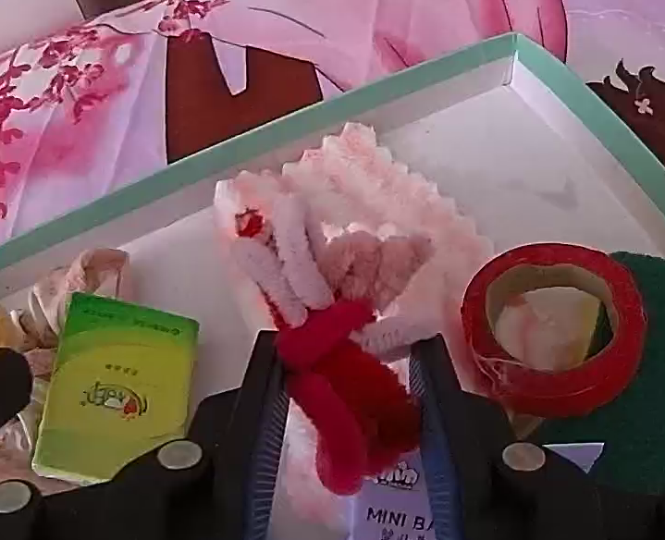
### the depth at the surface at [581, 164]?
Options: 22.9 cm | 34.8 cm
22.9 cm

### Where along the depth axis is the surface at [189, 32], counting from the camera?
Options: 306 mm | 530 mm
306 mm

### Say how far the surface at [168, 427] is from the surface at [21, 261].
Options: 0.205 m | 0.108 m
0.108 m

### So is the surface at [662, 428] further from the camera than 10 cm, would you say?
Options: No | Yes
Yes

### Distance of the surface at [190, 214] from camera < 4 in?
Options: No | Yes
No

